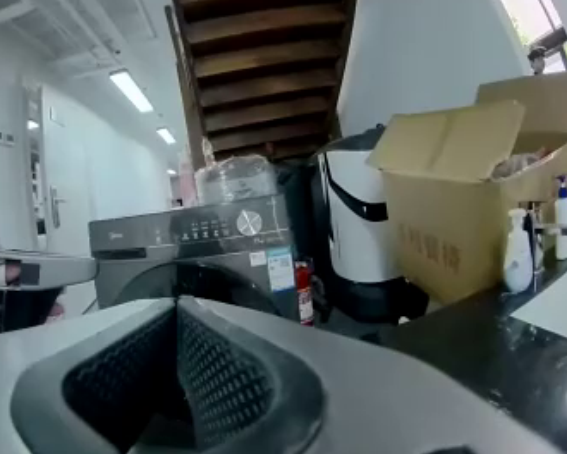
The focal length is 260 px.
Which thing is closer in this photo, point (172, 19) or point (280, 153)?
point (172, 19)

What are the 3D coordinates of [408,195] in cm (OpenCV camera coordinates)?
(42.1, -9.3, 90.5)

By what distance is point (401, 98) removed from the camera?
1654 mm

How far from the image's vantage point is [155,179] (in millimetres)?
4673

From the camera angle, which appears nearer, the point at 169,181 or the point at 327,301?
the point at 327,301

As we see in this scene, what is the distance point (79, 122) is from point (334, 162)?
2.370 m

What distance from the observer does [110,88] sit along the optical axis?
7.787 feet

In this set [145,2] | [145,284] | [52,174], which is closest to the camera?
[145,284]

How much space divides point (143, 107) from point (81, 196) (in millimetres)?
1588

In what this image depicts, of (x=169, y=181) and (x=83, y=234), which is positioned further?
(x=169, y=181)

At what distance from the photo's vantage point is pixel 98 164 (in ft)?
7.600

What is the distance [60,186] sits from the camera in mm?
1509

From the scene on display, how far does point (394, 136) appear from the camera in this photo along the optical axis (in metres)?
0.994

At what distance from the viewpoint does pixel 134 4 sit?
130.8cm

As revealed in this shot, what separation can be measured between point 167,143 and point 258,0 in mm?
3622

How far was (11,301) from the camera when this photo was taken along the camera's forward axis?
162 mm

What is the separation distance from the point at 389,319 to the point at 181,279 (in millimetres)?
1214

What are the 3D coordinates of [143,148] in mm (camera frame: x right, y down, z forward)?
(-2460, -1378, 4041)

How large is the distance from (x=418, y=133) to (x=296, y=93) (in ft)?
5.058

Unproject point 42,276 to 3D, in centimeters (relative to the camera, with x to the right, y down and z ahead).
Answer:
(-19.1, 5.3, 15.5)

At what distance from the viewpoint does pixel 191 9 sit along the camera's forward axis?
1199 millimetres

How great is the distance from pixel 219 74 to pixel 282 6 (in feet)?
2.205

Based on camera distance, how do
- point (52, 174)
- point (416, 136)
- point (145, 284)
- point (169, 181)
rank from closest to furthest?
point (145, 284) < point (416, 136) < point (52, 174) < point (169, 181)
